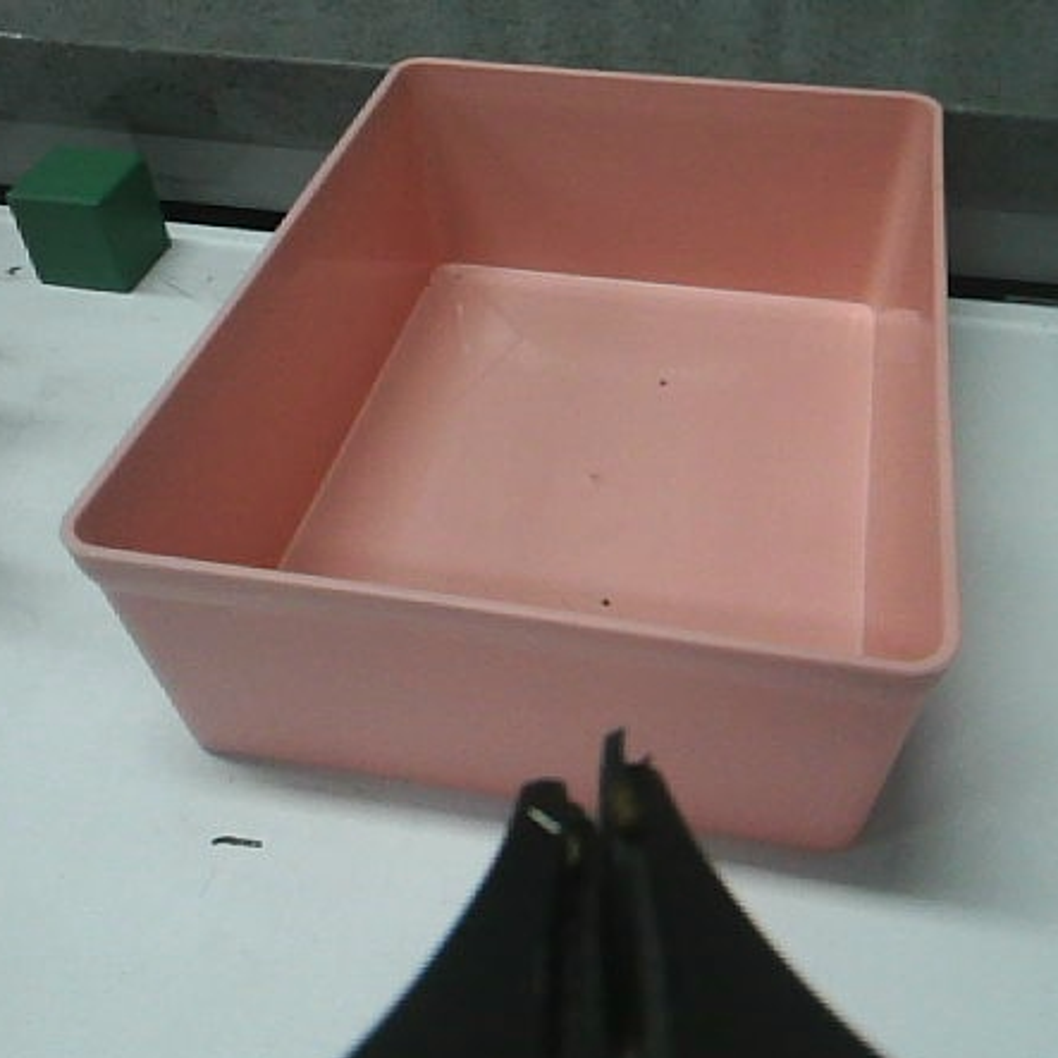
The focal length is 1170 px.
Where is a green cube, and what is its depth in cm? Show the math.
Location: (84, 208)
Opposite edges: (65, 148), (113, 291)
Span in pixels = √((113 − 65)² + (291 − 148)²) = 151 px
Actual span ≈ 7.3 cm
Depth = focal length × actual span ÷ span in pixels = 1170 × 7.3 ÷ 151 = 56.6 cm
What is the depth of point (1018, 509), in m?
0.471
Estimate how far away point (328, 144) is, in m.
0.578
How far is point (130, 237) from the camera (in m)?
0.579
